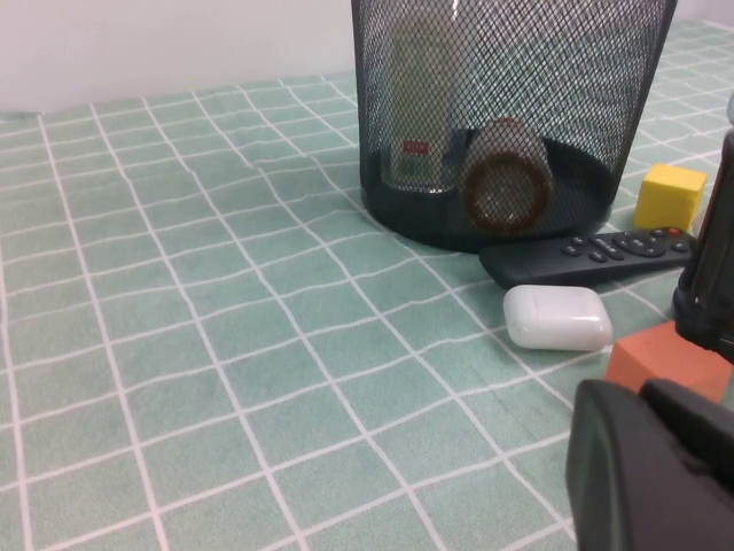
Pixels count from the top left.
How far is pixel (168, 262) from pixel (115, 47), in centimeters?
That's roughly 33.2 cm.

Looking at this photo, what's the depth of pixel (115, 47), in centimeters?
67.2 cm.

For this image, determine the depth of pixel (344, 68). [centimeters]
Approximately 78.3 cm.

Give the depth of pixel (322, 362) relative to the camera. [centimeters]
I'd estimate 36.1 cm.

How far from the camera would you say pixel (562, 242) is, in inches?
Close to 16.6 in.

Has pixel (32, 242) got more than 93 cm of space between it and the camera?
no

